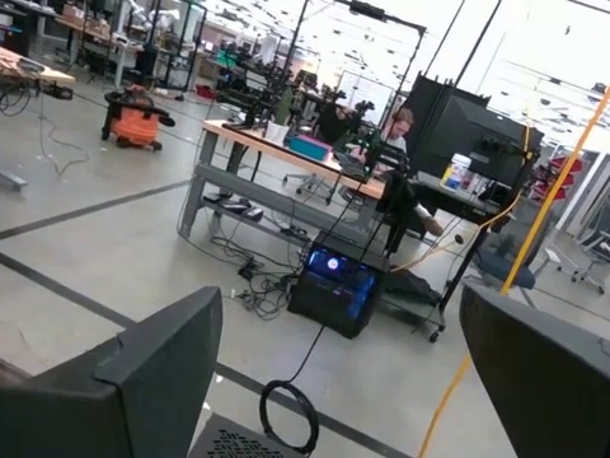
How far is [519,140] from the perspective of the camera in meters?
2.441

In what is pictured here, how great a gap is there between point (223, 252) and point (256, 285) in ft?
1.434

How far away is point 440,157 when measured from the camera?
2590 millimetres

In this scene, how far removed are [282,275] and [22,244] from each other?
63.25 inches

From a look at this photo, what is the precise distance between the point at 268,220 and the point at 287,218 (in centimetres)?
14.4

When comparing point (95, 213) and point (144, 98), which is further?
point (144, 98)

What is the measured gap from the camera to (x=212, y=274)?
8.645 ft

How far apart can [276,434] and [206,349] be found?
1708 millimetres

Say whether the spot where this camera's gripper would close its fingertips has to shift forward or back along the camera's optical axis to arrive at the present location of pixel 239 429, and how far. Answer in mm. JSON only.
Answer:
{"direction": "forward", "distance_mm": 786}

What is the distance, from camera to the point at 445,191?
2.548 meters

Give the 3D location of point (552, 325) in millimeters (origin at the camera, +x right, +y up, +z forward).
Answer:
(48, -19, 79)

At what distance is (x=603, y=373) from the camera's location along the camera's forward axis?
6.1 centimetres

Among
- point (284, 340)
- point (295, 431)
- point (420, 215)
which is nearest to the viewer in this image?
point (295, 431)

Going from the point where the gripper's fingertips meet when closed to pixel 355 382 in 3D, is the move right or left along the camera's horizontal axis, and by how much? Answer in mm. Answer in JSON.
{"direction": "right", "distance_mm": 255}

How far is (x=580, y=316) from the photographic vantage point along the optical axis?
13.470 ft

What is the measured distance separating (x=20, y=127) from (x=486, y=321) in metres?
4.633

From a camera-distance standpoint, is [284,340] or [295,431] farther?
[284,340]

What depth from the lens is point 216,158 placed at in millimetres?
3032

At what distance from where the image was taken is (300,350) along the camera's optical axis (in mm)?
2221

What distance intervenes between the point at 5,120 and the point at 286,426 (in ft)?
12.806

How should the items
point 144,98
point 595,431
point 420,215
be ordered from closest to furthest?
point 595,431
point 420,215
point 144,98

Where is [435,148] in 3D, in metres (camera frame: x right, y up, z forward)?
(0.825, 0.511, 2.588)

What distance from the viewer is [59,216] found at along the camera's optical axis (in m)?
2.583

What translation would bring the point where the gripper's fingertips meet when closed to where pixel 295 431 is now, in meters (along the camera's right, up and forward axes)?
(-0.049, -0.809, 1.537)

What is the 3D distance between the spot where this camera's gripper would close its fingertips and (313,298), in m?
2.453

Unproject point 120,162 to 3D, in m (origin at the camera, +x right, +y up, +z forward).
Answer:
(-1.763, 0.635, 3.831)

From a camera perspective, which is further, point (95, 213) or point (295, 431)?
point (95, 213)
